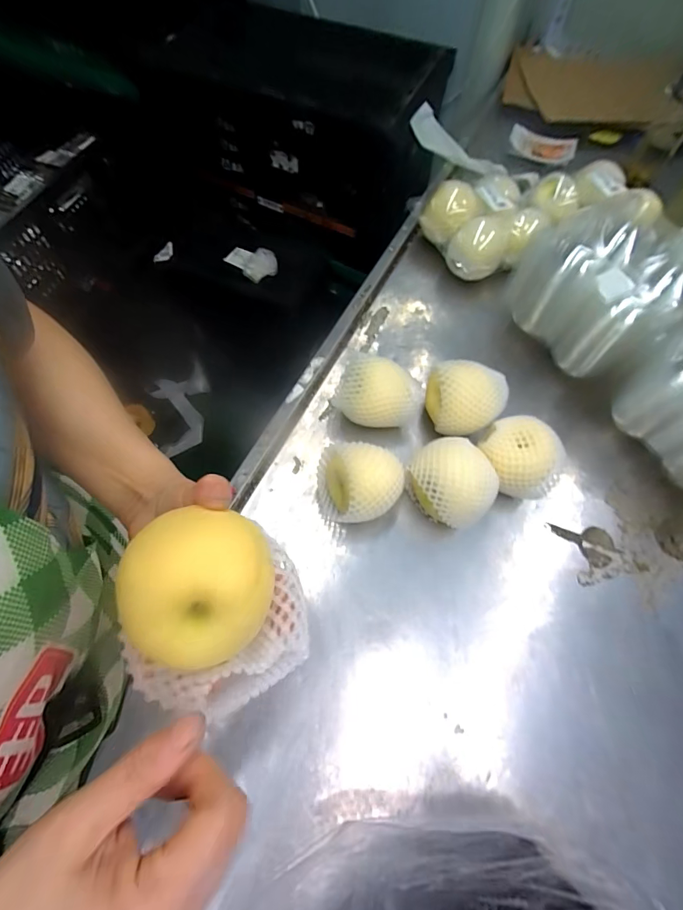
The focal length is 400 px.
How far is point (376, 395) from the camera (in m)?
0.505
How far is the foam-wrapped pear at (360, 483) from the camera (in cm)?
49.2
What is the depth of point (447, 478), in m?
0.445
